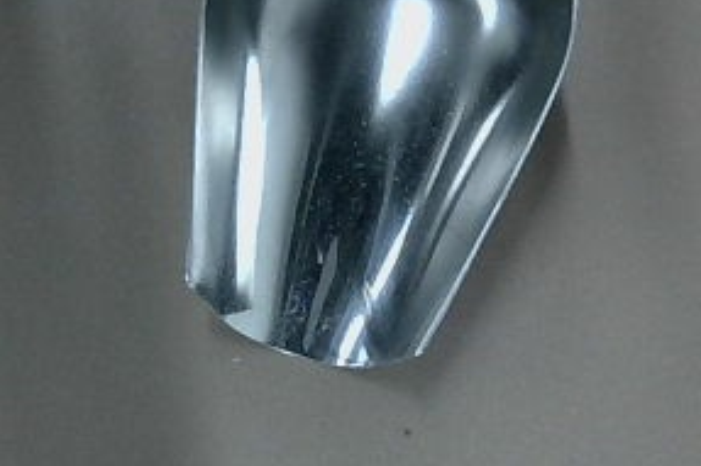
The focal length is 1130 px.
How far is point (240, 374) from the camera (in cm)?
33.3
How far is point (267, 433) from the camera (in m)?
0.334
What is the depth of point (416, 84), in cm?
30.1
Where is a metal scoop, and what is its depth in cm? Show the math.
Pixel: (377, 96)
Opposite edges: (201, 27), (559, 81)
Size in pixels = √((559 − 201)² + (81 − 27)²) = 362 px
Actual size ≈ 9.5 cm
Distance from the camera = focal length × actual size ÷ size in pixels = 1130 × 9.5 ÷ 362 = 29.7 cm
